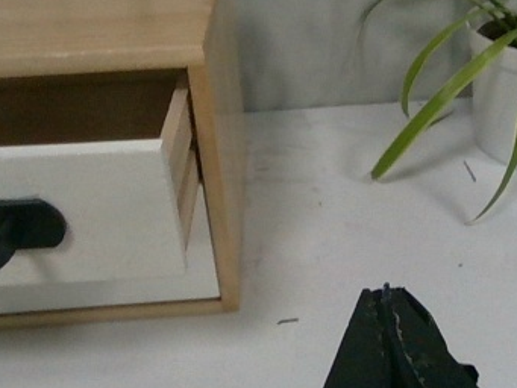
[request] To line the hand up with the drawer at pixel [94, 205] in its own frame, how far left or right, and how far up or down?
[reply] Go 0.110 m left and 0.091 m down.
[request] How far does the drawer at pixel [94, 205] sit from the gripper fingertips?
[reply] Distance is 0.218 m.
